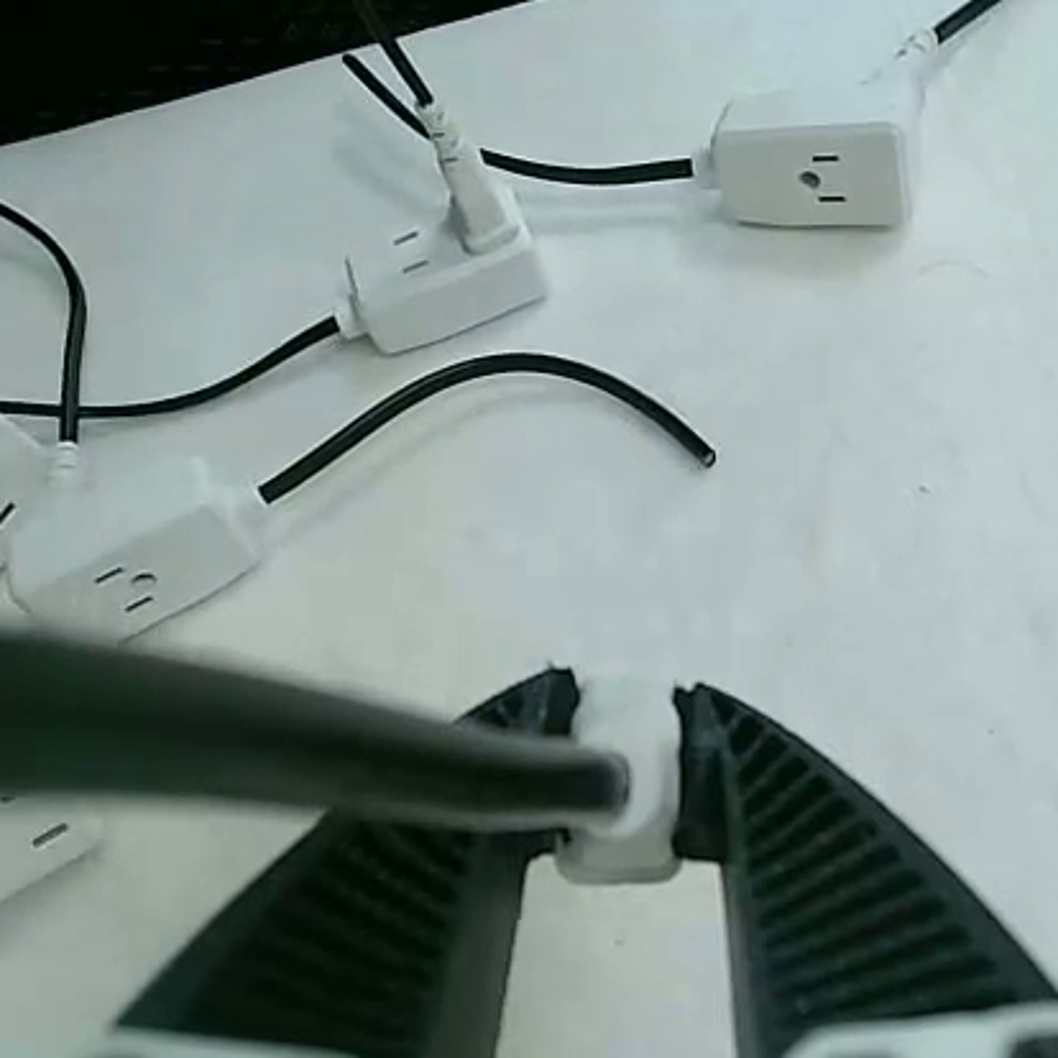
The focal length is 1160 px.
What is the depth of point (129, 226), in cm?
34.7
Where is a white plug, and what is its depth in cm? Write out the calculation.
Location: (806, 157)
Edge pixels: (706, 153), (913, 153)
Size in the image = 913 - 706 = 207 px
True size ≈ 4.7 cm
Depth = focal length × true size / size in the image = 1160 × 4.7 / 207 = 26.3 cm
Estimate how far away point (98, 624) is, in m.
0.27
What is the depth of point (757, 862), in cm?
10.1
